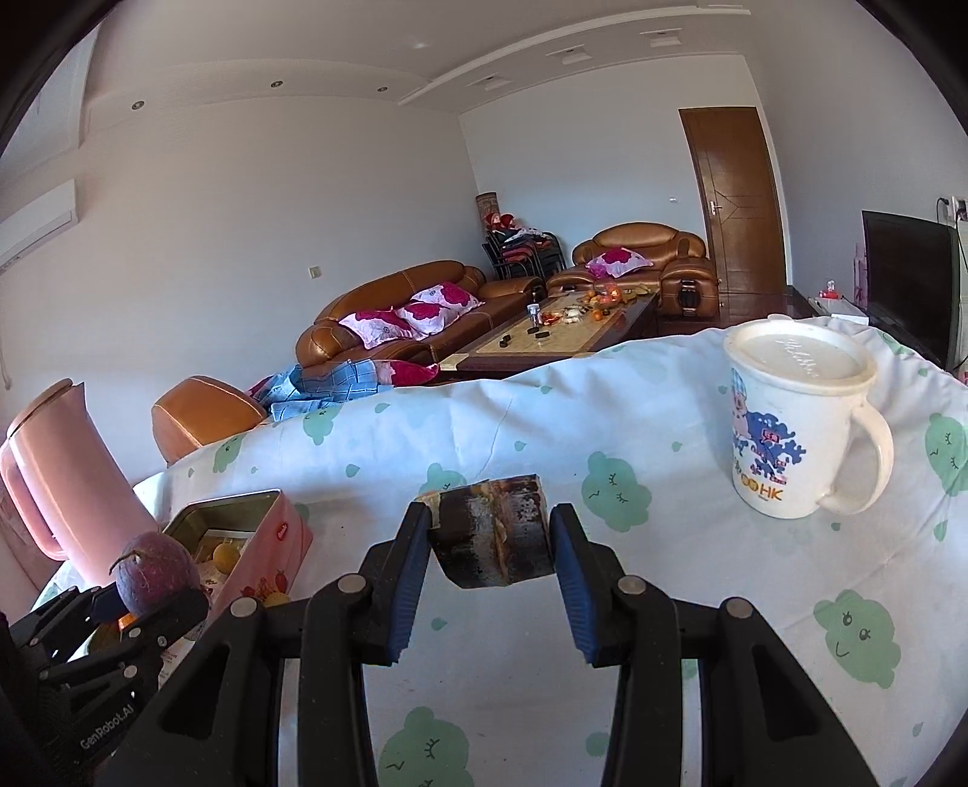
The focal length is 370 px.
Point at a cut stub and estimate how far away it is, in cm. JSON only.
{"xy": [489, 531], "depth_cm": 10.5}
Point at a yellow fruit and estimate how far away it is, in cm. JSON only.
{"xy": [227, 556], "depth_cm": 23.6}
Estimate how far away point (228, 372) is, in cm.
206.1
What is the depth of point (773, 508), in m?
0.169
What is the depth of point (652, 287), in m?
2.552
